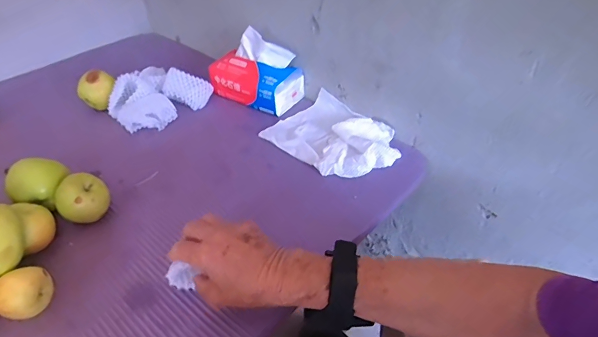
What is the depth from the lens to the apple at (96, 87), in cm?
70.6
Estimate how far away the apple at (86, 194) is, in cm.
50.4
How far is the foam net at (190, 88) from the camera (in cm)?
71.9
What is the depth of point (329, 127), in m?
0.617
